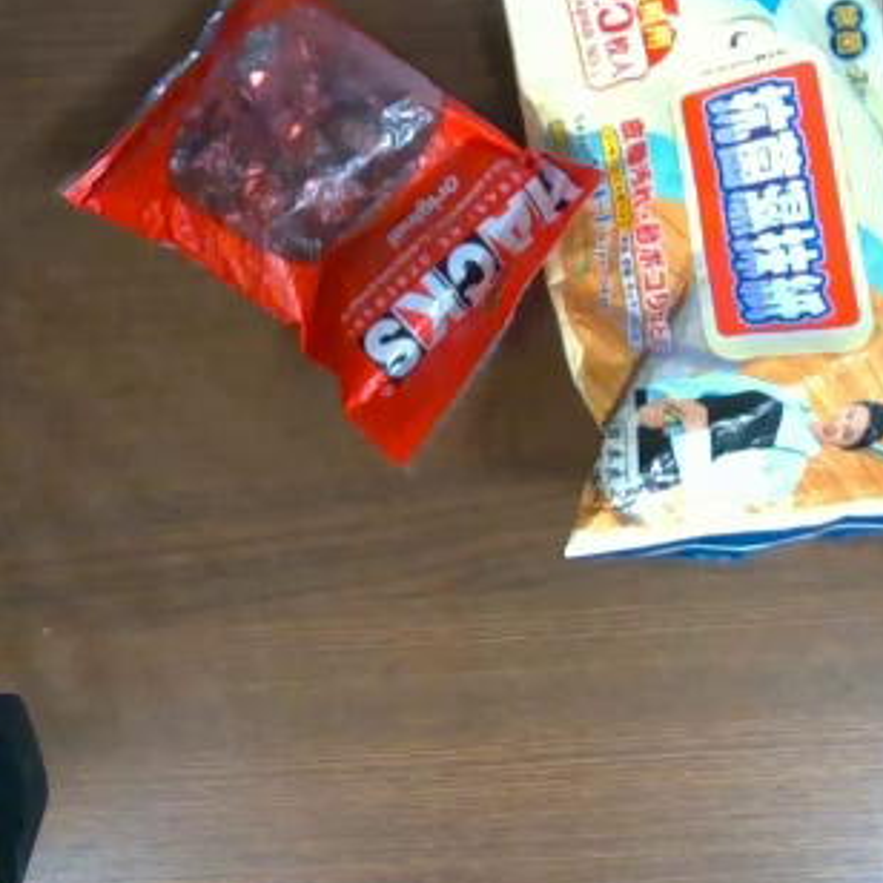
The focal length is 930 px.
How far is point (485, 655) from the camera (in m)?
0.334
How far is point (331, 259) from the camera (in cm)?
31.0
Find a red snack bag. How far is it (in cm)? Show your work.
Location: (302, 164)
Endpoints: (178, 63), (503, 323)
Size in the image = √((503 - 178)² + (323 - 63)²) = 416 px
True size ≈ 13.8 cm
Distance = focal length · true size / size in the image = 930 · 13.8 / 416 = 30.9 cm
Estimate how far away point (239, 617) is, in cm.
33.6
